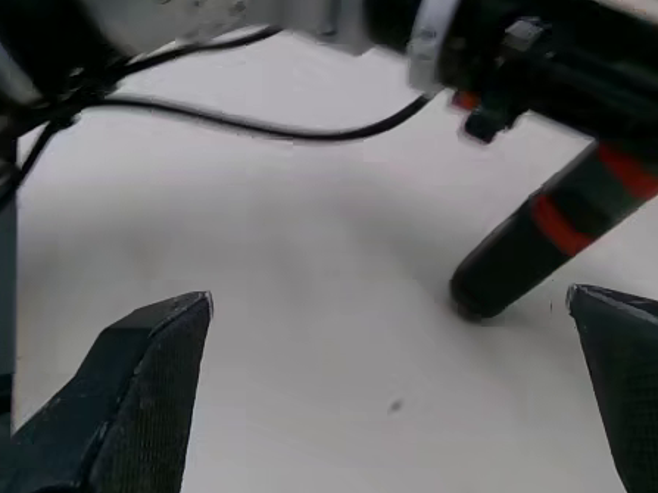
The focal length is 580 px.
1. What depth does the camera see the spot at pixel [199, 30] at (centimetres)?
23.8 centimetres.
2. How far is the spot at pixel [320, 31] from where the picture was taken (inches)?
9.3 inches.
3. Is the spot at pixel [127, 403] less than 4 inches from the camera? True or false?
True.
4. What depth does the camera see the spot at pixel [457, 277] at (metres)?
0.305 metres.
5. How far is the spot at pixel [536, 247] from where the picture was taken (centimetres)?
26.1 centimetres.
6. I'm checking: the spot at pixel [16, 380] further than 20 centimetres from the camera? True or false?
True.
